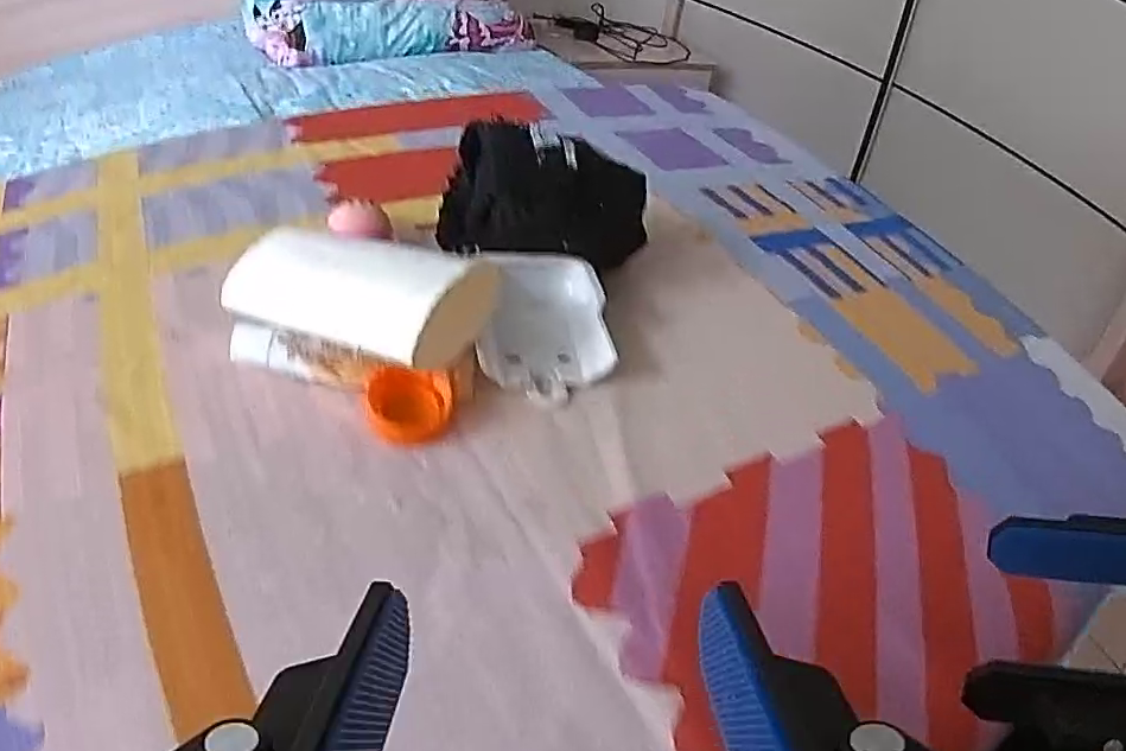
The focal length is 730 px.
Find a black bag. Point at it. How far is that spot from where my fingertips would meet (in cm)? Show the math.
Where the fingertips would meet: at (555, 611), depth ≈ 13.1 cm
Black bag: at (527, 185), depth ≈ 27.9 cm
Forward = object depth - fingertip depth = 27.9 - 13.1 = 14.8 cm
Right of the fingertips ≈ -1.1 cm
Down from the fingertips ≈ -12.8 cm
Distance = sqrt(forward^2 + right^2 + down^2) = sqrt(14.8^2 + (-1.1)^2 + (-12.8)^2) = 19.6 cm
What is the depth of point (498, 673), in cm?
19.7
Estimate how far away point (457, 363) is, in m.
0.264
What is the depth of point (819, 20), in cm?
177.2
